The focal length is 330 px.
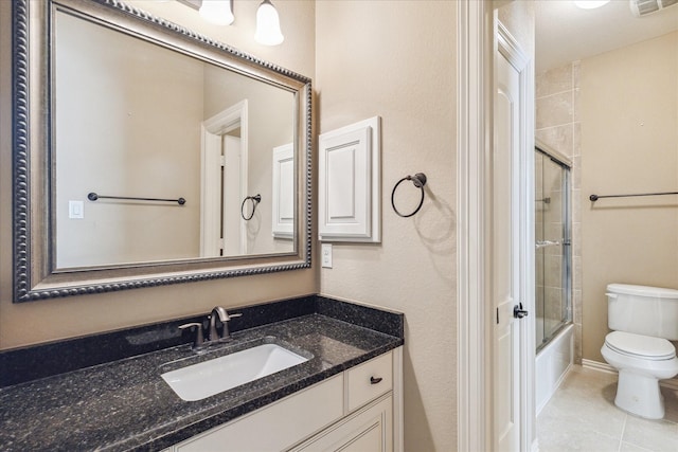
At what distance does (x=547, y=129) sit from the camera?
3.02 metres

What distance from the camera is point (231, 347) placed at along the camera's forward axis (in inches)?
47.7

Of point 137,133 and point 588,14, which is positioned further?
point 588,14

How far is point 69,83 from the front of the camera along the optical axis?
1.01 meters

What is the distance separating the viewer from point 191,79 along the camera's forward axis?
129 cm

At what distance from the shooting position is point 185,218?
1274mm

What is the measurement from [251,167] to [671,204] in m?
3.01

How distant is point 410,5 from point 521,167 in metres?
0.94

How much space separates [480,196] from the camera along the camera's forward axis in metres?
1.09

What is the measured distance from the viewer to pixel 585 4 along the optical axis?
2008mm

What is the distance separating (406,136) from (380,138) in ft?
0.41

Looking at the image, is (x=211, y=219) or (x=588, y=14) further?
(x=588, y=14)

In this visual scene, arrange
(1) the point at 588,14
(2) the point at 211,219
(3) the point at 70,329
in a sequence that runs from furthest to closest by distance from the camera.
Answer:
(1) the point at 588,14 > (2) the point at 211,219 > (3) the point at 70,329

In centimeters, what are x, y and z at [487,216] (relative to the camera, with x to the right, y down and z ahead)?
(50, -3, 110)

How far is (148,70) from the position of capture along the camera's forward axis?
1.19m

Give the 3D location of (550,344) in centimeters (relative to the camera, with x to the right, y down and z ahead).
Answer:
(153, 86, 237)

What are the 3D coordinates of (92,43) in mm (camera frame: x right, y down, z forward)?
(-803, -594, 1064)

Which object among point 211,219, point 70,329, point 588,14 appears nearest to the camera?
point 70,329

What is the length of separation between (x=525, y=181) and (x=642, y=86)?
6.14ft

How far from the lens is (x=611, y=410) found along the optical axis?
2.21 m

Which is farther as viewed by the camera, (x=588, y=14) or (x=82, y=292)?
(x=588, y=14)

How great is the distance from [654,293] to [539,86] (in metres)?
1.99

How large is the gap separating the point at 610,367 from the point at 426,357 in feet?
8.26
